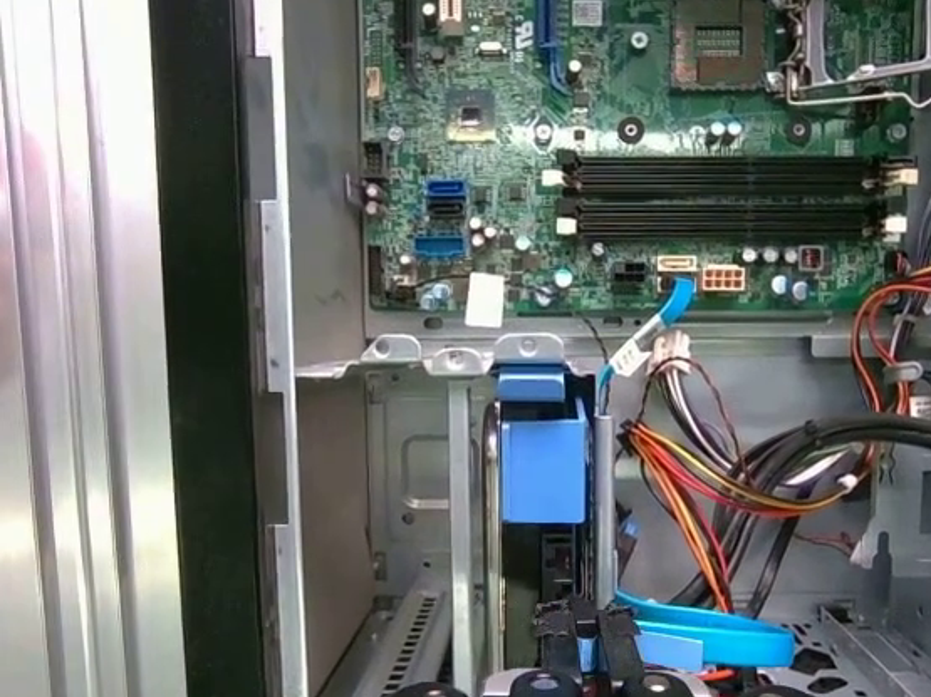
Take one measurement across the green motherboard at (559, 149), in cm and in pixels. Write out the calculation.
Actual size ≈ 24.5 cm
Edge pixels: (363, 149), (908, 149)
Size in pixels = 908 − 363 = 545 px
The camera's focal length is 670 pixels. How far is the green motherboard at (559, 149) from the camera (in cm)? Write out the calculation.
Depth = focal length × actual size ÷ size in pixels = 670 × 24.5 ÷ 545 = 30.1 cm
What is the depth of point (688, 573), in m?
0.329
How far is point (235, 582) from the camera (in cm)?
15.5
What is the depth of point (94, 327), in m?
0.326
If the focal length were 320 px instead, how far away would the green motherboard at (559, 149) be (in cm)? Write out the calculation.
Depth = focal length × actual size ÷ size in pixels = 320 × 24.5 ÷ 545 = 14.4 cm
